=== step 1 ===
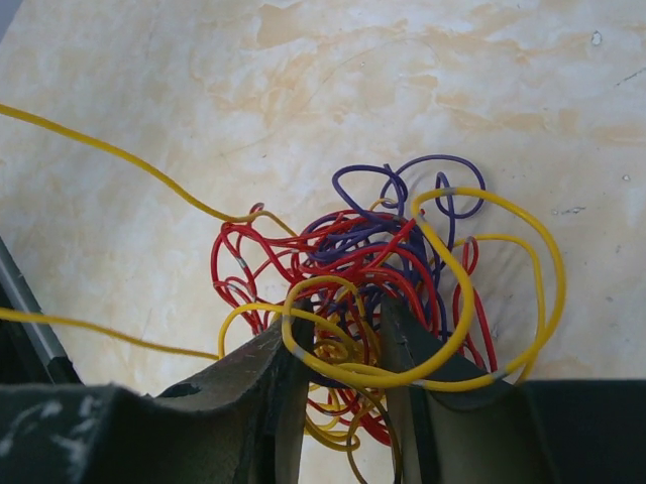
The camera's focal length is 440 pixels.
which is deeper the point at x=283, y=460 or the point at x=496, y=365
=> point at x=496, y=365
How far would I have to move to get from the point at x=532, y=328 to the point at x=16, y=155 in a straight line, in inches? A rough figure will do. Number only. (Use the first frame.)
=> 16
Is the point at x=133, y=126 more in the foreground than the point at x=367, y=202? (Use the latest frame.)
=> No.
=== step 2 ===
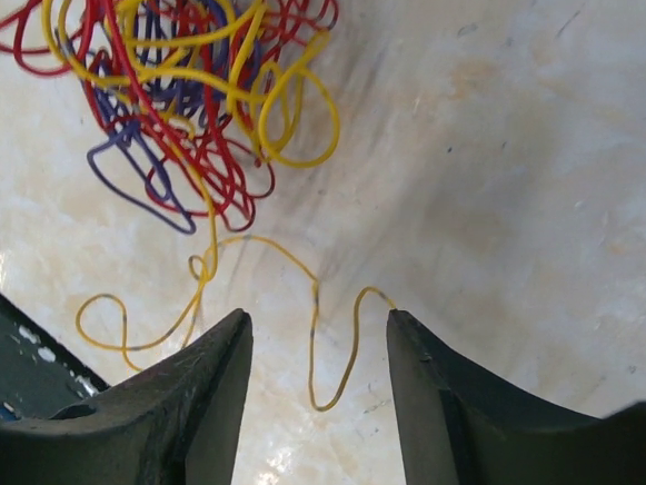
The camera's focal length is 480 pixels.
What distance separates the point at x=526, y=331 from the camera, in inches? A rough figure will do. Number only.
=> 6
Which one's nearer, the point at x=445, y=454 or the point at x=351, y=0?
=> point at x=445, y=454
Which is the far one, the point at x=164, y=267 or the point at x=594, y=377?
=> point at x=164, y=267
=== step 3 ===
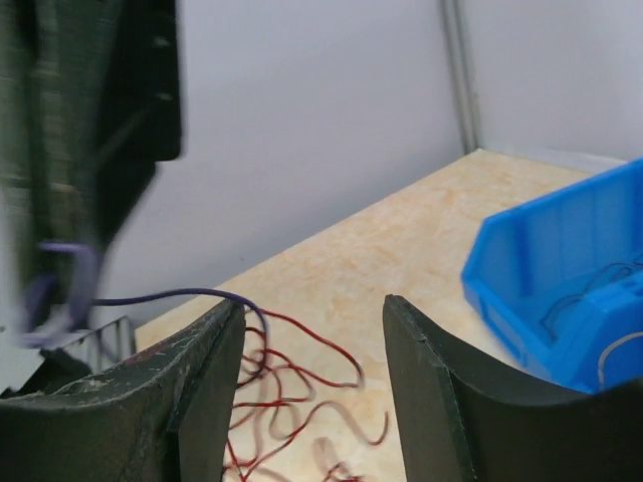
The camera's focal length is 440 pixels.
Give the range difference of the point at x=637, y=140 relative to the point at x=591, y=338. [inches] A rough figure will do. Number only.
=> 12
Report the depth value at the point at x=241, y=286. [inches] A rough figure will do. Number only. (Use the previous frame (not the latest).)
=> 8
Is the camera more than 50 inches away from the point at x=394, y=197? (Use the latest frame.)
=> No.
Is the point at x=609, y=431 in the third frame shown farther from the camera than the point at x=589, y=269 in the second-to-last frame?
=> No.
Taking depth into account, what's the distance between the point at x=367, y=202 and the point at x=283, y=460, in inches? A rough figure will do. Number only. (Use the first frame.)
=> 5
